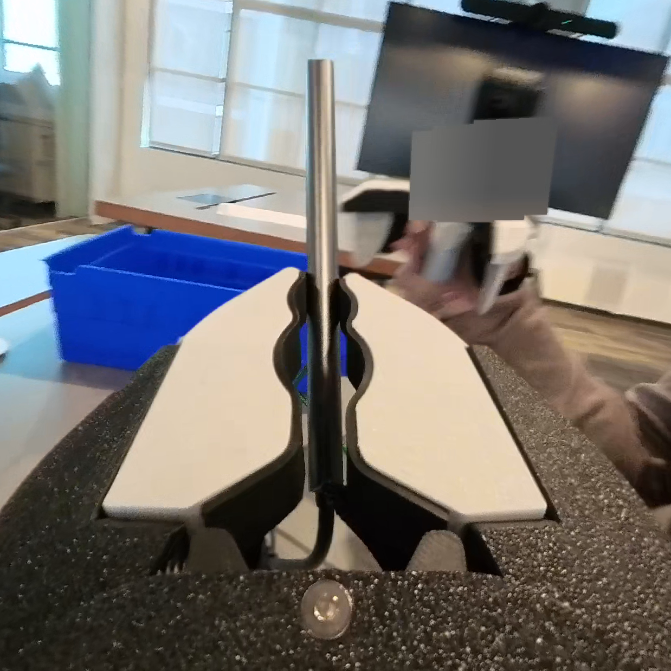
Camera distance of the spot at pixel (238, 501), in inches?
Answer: 2.6 inches.
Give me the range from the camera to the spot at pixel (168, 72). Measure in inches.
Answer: 153.3 inches.
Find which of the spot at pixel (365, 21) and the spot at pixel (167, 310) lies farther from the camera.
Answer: The spot at pixel (365, 21).
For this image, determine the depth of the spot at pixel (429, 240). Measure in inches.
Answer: 12.5 inches.
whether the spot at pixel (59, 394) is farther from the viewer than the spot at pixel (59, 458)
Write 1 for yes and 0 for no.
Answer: 1
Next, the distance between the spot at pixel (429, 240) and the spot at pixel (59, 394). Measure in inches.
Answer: 13.0 inches.
